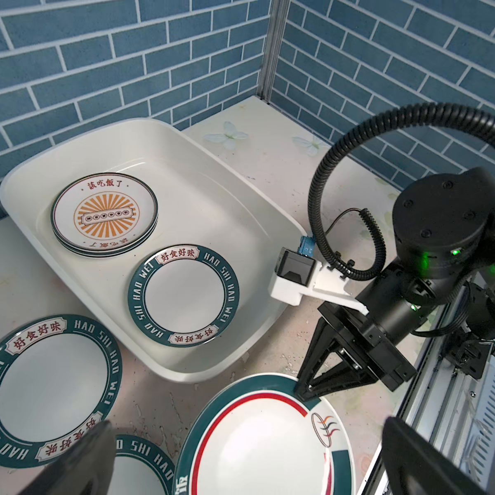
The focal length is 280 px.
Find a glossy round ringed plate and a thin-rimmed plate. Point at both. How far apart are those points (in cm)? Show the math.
Glossy round ringed plate: at (264, 444), depth ≈ 27.8 cm
Thin-rimmed plate: at (184, 293), depth ≈ 47.0 cm
Offset in the image plane ≈ 17.6 cm
Depth offset = 47.0 − 27.8 = 19.2 cm
Straight-line distance = √(offset in the image plane² + depth offset²) = √(17.6² + 19.2²) = 26.0 cm
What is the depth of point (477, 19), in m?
0.531
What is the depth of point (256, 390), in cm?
27.6
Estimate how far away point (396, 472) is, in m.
0.082
